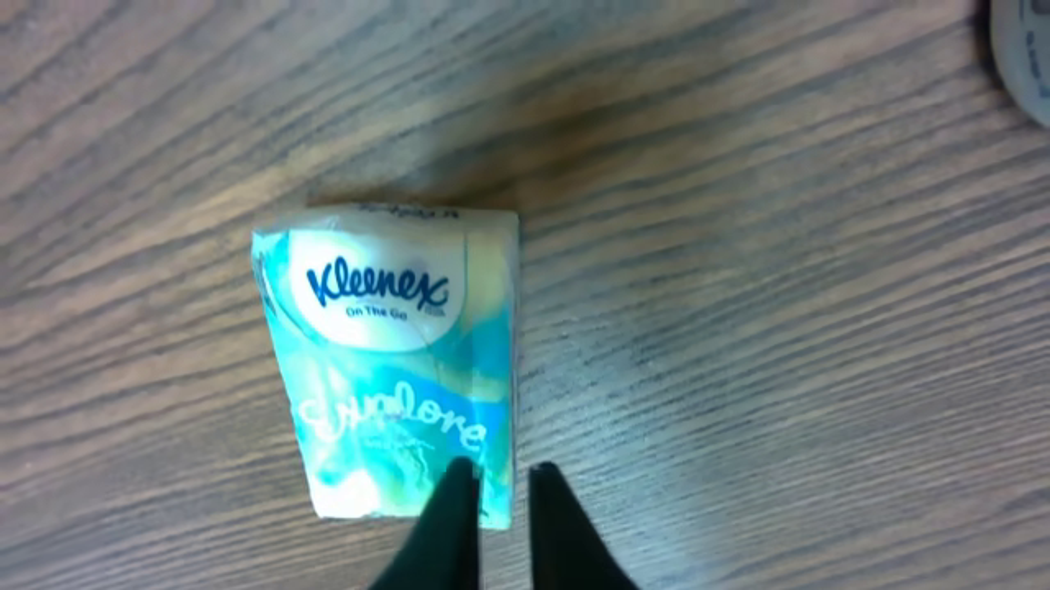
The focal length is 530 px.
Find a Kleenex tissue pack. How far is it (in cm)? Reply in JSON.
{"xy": [388, 277], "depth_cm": 10.4}
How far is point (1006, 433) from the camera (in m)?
0.144
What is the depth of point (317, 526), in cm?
17.1
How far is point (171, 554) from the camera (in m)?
0.180
